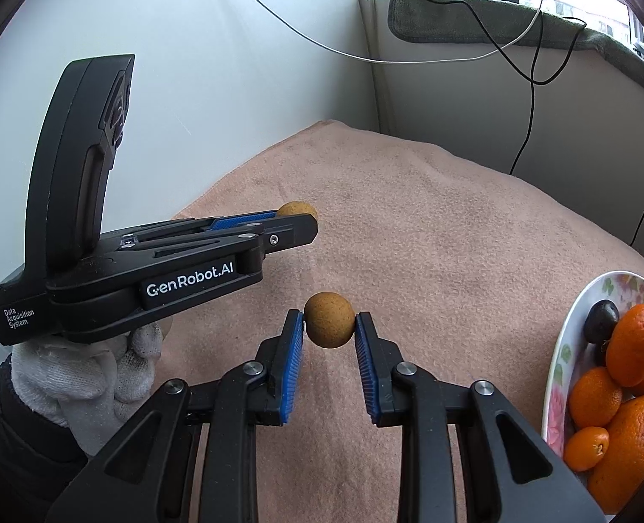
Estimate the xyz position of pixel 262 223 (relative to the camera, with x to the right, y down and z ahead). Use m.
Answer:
(-0.031, -0.020, 0.133)

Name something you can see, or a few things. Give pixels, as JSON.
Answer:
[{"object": "flowered white bowl", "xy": [563, 358]}, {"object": "dark plum", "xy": [601, 320]}]

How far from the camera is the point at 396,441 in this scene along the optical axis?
0.11m

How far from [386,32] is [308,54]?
0.14m

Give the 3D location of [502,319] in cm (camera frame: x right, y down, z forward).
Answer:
(11.2, 3.7, 13.2)

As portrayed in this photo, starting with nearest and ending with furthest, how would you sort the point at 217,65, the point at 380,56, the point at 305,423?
1. the point at 305,423
2. the point at 217,65
3. the point at 380,56

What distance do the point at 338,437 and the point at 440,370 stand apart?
67 mm

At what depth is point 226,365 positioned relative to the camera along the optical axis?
152mm

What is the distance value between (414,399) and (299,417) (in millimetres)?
85

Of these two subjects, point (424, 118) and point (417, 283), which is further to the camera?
point (424, 118)

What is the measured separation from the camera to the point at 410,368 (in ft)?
0.26

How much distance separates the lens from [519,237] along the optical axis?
0.16 m

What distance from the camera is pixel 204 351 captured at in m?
0.16

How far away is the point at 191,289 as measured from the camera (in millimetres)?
79

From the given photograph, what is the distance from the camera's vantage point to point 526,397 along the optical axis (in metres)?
0.10

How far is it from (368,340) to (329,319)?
0.02 metres

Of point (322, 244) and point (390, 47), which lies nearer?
point (322, 244)

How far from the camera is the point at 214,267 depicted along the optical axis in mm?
86
